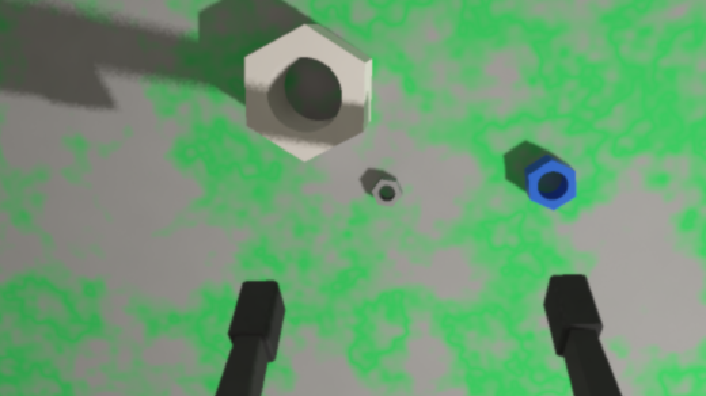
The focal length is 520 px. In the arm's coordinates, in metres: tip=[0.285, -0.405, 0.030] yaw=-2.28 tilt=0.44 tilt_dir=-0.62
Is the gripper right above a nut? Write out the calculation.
Nut: pixel (382, 197)
Where the gripper would land: (419, 202)
Gap right in the picture ≈ -0.014 m
Gap up in the picture ≈ 0.002 m
Picture right, in the arm's axes = (cos(yaw), sin(yaw)) = (cos(-2.28), sin(-2.28)) = (-0.651, -0.759)
Picture up, in the arm's axes = (-sin(yaw), cos(yaw)) = (0.759, -0.651)
Move = gap right × picture right + gap up × picture up = -0.014 × (-0.651, -0.759) + 0.002 × (0.759, -0.651) = (0.011, 0.009) m
Target = tip + move = (0.285, -0.405) + (0.011, 0.009) = (0.296, -0.396) m
Length of the move = √(0.011² + 0.009²) = 0.014 m
Lined up (within 0.02 m)? 0.014 < 0.02, so yes
